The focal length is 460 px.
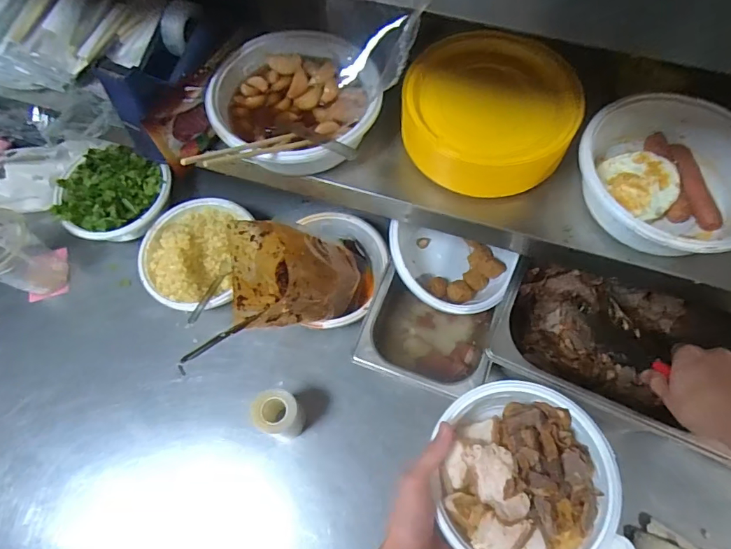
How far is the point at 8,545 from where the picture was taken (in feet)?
1.868

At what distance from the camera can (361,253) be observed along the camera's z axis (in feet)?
2.286

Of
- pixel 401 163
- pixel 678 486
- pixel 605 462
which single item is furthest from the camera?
pixel 678 486

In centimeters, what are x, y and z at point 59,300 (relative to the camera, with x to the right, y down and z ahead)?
(-46.7, 4.0, 71.7)

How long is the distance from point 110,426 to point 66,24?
50.3 cm

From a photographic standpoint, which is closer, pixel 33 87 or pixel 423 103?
pixel 423 103

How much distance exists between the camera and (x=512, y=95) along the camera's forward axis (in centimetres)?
45.7

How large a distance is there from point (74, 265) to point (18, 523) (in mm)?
360

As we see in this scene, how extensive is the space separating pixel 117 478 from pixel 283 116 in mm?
502

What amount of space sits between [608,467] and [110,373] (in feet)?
2.063

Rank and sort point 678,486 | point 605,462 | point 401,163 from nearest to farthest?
point 605,462, point 401,163, point 678,486

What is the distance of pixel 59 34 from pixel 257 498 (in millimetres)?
614

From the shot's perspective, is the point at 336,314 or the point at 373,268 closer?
the point at 336,314

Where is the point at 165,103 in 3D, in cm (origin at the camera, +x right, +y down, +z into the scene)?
(-19.5, -16.6, 45.5)

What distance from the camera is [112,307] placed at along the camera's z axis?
0.701 m

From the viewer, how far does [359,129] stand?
0.442m

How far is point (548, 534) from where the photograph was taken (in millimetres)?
415

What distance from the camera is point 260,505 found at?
0.601 m

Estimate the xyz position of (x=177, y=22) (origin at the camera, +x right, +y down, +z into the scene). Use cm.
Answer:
(-18.9, -25.4, 47.0)

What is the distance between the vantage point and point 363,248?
2.286 feet

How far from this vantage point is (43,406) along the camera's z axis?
0.632 meters

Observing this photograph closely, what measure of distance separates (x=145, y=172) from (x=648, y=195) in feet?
2.278

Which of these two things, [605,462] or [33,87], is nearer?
[605,462]
